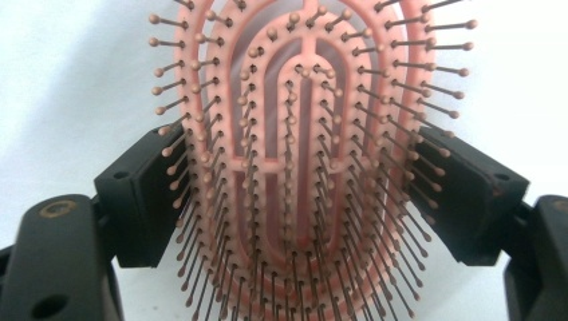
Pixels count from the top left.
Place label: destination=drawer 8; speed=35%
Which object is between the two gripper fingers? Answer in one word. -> Hairbrush
Tell me how far into the scene the pink hairbrush at column 304, row 154 sits, measured from the camera. Use centimetres. Answer in a sentence. -> The estimated depth of the pink hairbrush at column 304, row 154 from the camera is 8.8 cm.
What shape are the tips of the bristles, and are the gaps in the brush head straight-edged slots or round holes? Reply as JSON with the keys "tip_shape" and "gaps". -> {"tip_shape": "rounded", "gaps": "slots"}
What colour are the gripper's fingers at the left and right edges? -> Black or dark grey
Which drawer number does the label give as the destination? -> Drawer 8
